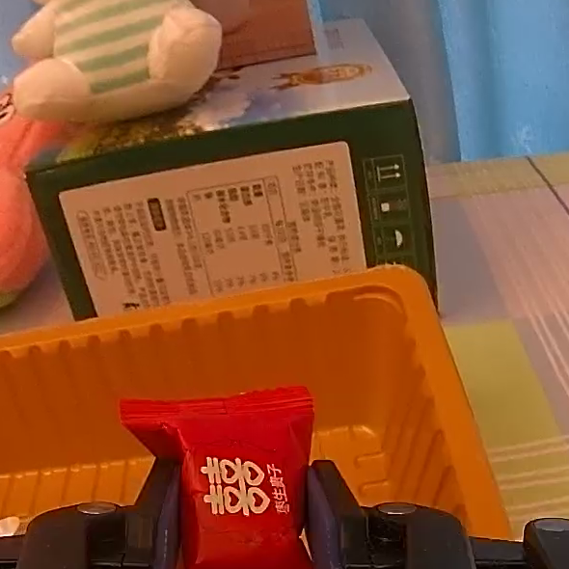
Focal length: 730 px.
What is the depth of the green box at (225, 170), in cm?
37.3
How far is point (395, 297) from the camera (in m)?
0.29
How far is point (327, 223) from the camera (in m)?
0.36
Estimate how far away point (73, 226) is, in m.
0.37
